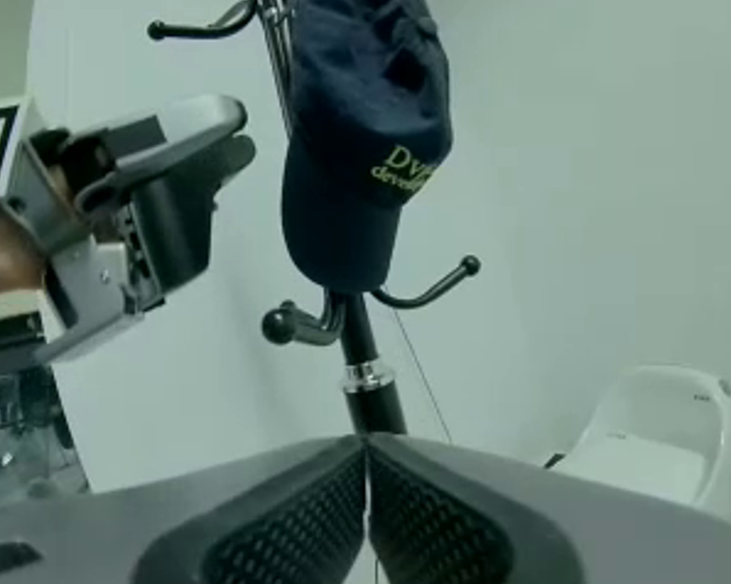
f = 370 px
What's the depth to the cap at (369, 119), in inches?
The camera sees the cap at (369, 119) at a depth of 9.1 inches.
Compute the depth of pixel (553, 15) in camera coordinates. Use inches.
The distance between the lens and pixel (553, 15) is 41.2 inches.
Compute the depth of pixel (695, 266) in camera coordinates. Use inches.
The distance from the camera to pixel (695, 266) comes out to 36.2 inches.
